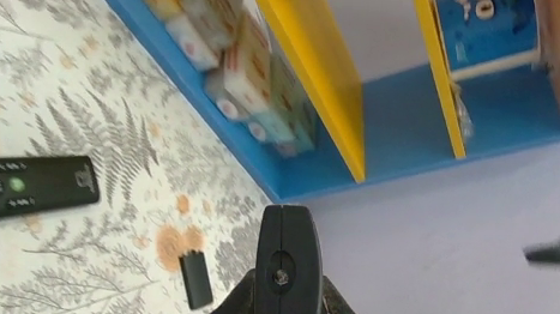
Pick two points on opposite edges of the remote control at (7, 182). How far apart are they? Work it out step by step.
Real size ≈ 3.7 cm
Edges: (7, 159), (9, 215)
Apparent size = √((9 - 7)² + (215 - 159)²) = 56 px
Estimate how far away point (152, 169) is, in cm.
45.8
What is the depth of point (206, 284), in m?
0.498
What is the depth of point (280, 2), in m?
0.461
